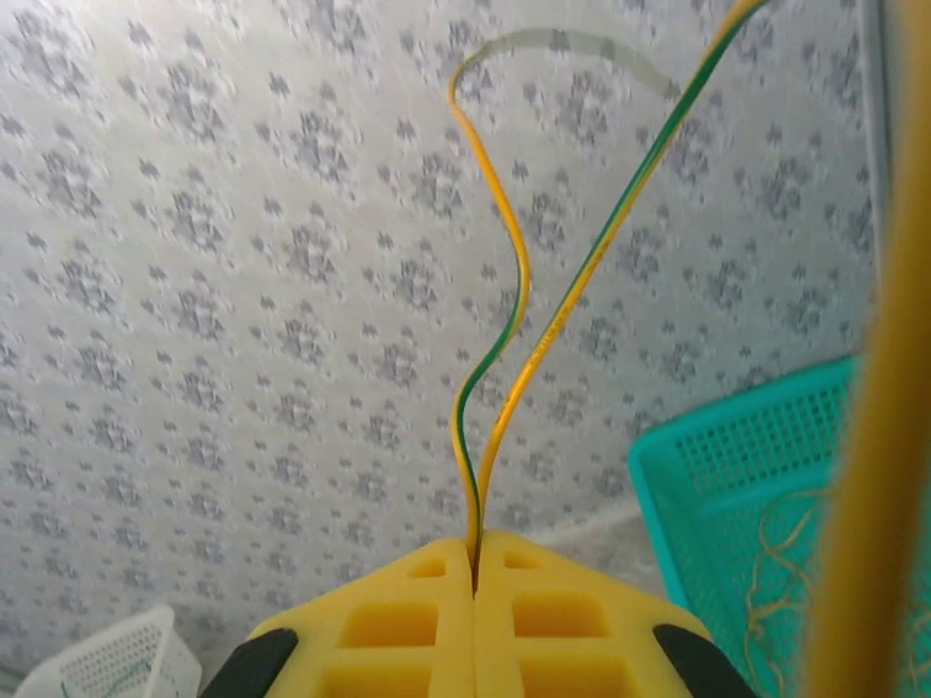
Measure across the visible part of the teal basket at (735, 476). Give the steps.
Real span ~ 17.5 cm
Edge pixels: (639, 497), (819, 529)
Span in the image = sqrt((819 - 639)**2 + (529 - 497)**2) = 183 px
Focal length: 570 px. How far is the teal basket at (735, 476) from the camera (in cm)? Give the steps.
Distance = focal length * real span / span in the image = 570 * 17.5 / 183 = 54.5 cm
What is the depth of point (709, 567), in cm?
53.2
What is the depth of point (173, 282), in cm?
45.8
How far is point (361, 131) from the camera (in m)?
0.39
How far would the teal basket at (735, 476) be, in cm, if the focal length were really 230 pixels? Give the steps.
Distance = focal length * real span / span in the image = 230 * 17.5 / 183 = 22.0 cm
